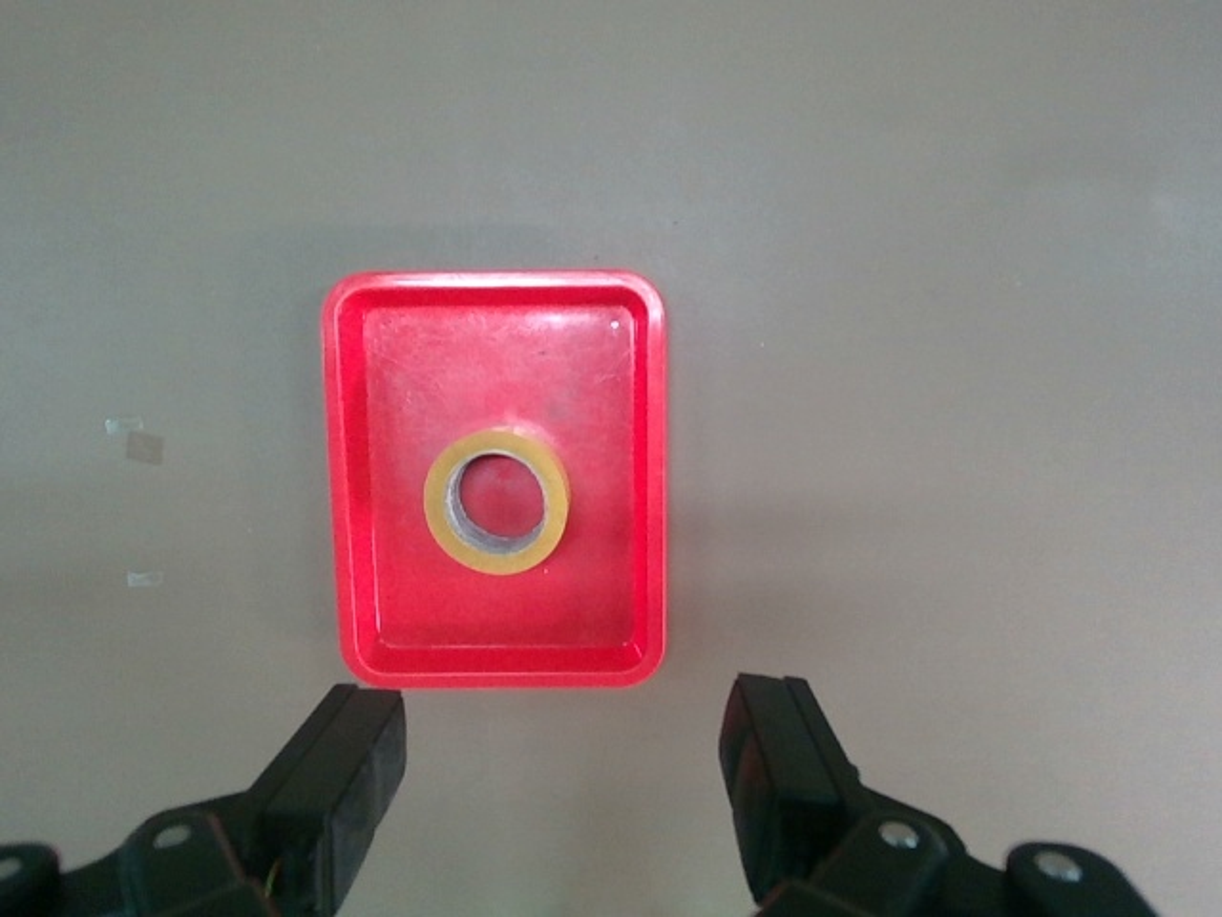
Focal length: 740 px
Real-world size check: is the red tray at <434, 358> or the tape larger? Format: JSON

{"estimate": "red tray"}

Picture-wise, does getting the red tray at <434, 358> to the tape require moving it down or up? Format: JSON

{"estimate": "down"}

